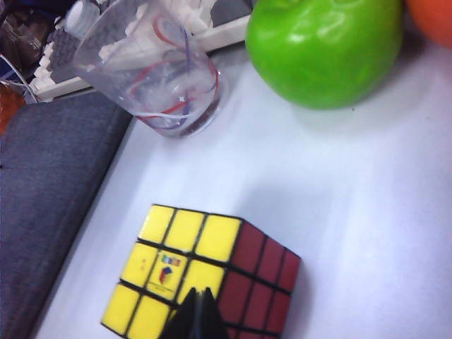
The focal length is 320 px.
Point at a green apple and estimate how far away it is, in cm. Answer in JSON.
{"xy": [322, 52], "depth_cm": 15.0}
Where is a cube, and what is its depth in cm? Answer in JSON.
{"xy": [186, 248], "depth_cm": 13.4}
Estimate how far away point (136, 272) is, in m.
0.143
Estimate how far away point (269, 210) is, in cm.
19.1
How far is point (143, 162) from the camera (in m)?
0.288
